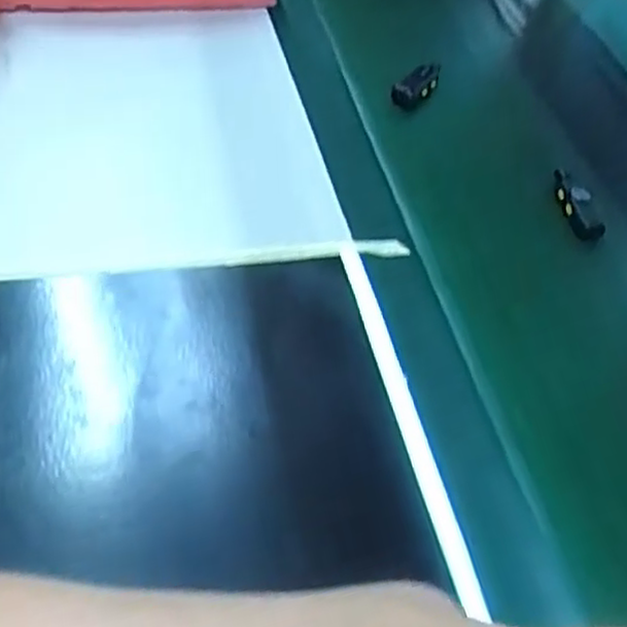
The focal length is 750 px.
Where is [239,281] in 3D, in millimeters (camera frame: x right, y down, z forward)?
(-39, -17, 392)

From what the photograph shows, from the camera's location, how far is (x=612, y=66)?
1023 mm

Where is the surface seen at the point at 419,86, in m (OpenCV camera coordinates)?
(0.075, -0.160, 0.528)

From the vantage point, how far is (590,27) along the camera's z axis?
38.54 inches

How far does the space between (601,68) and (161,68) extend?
0.757 meters

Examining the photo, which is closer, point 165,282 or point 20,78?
point 165,282

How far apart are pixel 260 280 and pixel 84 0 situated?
28.1 centimetres

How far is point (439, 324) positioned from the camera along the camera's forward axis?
0.539 metres

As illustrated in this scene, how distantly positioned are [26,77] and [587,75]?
823 millimetres

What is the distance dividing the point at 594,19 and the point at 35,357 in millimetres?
892

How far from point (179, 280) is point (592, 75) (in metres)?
0.856

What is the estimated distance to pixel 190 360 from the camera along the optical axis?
0.350 m

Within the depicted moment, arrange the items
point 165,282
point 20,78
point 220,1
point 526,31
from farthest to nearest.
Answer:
point 526,31, point 220,1, point 20,78, point 165,282

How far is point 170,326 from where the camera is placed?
1.177ft

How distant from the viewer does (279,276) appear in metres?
0.395

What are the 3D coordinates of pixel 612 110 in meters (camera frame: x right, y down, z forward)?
(0.427, -0.291, 1.079)

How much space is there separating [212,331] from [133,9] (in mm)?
308

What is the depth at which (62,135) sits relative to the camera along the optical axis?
453 millimetres

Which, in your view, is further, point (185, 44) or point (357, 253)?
point (185, 44)

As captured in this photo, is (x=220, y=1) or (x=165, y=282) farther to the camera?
(x=220, y=1)

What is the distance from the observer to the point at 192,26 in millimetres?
530

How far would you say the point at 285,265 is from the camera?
0.400m

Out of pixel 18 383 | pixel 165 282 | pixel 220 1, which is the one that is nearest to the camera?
pixel 18 383
